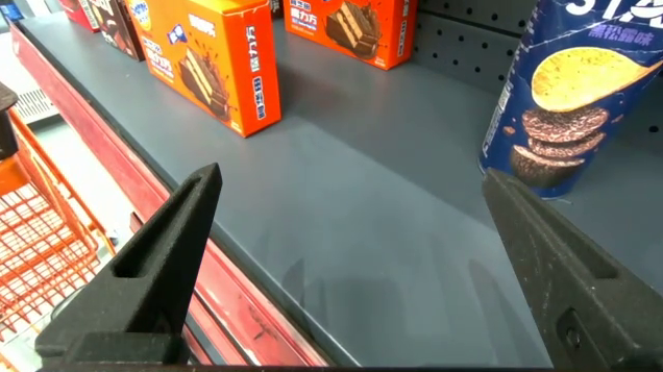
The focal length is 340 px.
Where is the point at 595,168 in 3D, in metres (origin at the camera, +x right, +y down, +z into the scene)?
(0.211, -0.014, 0.273)

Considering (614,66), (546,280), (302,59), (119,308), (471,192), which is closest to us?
(119,308)

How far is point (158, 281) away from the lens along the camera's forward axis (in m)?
0.076

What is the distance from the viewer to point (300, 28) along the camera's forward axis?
0.451 meters

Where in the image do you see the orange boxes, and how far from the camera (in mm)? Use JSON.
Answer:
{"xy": [212, 62], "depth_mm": 267}

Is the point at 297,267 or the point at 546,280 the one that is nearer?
the point at 546,280

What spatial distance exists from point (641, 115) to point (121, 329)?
0.388m

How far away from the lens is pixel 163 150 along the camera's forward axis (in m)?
0.280

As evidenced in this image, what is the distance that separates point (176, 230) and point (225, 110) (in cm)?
22.4

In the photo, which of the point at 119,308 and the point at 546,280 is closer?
the point at 119,308

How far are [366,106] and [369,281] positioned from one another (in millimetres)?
178

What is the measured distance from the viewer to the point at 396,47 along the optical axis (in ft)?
1.279

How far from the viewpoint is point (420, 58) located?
40.6 cm

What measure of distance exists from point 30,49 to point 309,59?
323 millimetres

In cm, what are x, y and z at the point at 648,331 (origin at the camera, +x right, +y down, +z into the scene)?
(5.9, 2.7, 6.4)

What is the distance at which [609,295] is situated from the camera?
71 millimetres

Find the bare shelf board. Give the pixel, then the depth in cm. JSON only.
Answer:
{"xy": [362, 239], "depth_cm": 22.1}

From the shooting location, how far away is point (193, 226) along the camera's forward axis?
9.5 centimetres

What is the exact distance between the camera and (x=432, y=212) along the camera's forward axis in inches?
9.19

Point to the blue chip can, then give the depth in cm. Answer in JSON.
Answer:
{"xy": [566, 93], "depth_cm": 20.3}
